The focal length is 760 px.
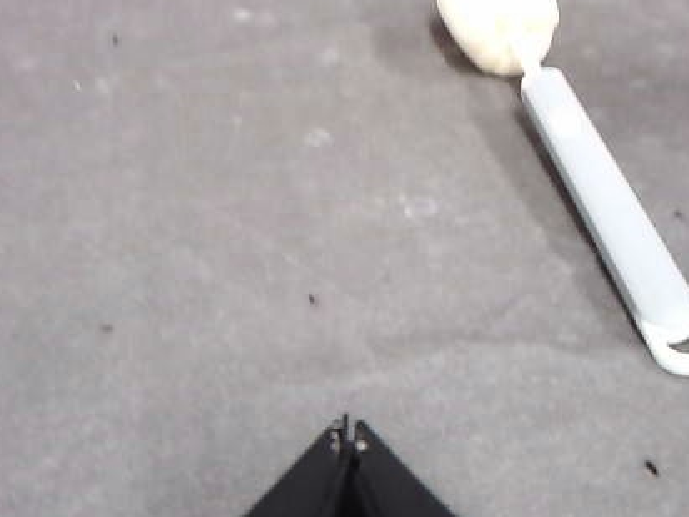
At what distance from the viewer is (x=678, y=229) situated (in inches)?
11.36

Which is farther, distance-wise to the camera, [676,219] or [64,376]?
[676,219]

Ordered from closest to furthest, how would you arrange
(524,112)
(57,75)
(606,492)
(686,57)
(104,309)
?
(606,492) < (104,309) < (524,112) < (686,57) < (57,75)

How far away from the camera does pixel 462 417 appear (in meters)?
0.23

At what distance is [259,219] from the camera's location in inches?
12.19

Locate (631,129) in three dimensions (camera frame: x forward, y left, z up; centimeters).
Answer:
(34.4, -12.9, 5.8)

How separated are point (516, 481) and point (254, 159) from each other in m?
0.19

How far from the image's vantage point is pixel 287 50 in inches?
16.90

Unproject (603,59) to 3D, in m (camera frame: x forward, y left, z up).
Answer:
(0.398, -0.134, 0.103)

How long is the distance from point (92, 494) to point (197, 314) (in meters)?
0.07

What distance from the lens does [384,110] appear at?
14.64 inches

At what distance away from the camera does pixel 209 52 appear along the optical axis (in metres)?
0.43

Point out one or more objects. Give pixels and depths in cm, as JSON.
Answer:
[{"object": "brush", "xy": [604, 195], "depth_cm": 28.0}]

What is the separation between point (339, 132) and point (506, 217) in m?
0.10

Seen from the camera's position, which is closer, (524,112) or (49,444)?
(49,444)

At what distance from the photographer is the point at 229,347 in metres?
0.26

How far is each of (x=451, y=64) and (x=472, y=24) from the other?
3.2cm

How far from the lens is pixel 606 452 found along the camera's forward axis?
21.4 centimetres
